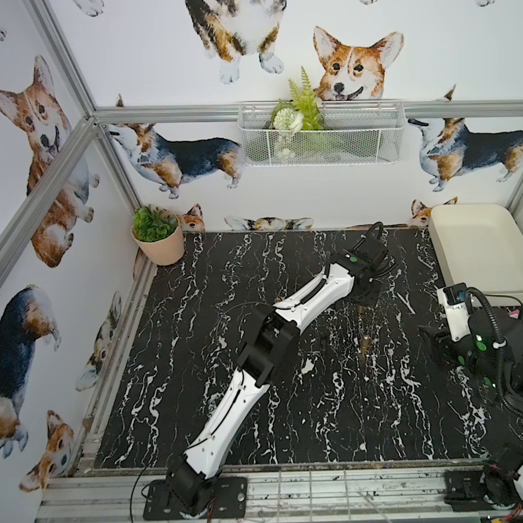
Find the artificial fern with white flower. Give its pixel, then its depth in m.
(301, 111), 0.834 m
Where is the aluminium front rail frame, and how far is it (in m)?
(360, 495), 0.762 m
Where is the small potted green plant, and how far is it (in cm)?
(158, 233), 105.2 cm
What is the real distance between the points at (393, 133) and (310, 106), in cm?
26.4
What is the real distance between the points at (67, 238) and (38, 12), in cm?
45.9
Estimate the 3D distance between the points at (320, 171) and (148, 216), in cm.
51.1
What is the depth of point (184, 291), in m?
1.091
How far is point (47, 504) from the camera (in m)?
0.760
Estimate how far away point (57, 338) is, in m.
0.802
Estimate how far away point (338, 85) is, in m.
0.913
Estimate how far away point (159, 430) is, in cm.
84.1
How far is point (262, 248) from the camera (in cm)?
120.2
